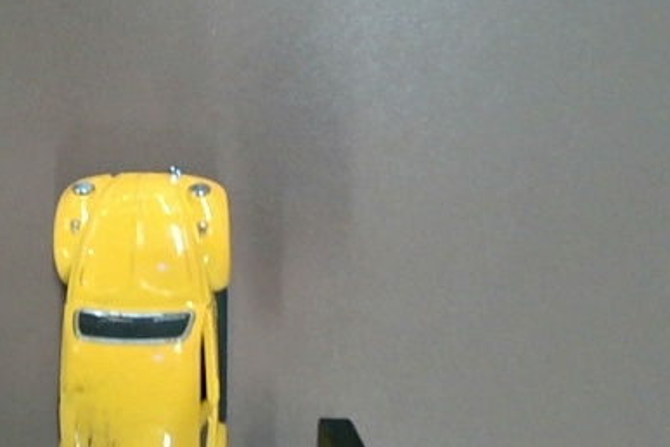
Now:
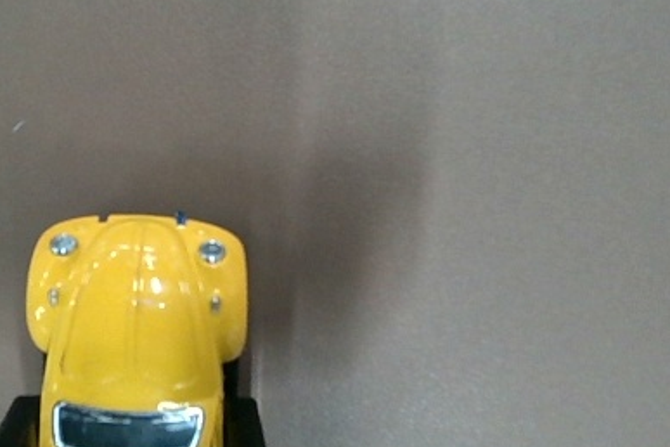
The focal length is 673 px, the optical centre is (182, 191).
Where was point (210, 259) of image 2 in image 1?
moved
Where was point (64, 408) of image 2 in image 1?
moved
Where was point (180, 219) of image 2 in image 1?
moved
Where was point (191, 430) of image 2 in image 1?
moved
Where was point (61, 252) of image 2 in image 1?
moved
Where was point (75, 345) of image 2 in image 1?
moved
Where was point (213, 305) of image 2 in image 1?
moved
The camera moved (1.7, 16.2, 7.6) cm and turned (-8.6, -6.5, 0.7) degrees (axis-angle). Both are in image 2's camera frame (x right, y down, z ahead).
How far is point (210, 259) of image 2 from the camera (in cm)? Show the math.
Match in image 1: it moved, so can't triangulate
Estimated depth ≈ 13.6 cm
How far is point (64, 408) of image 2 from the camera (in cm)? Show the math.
Match in image 1: it moved, so can't triangulate
Estimated depth ≈ 12.7 cm
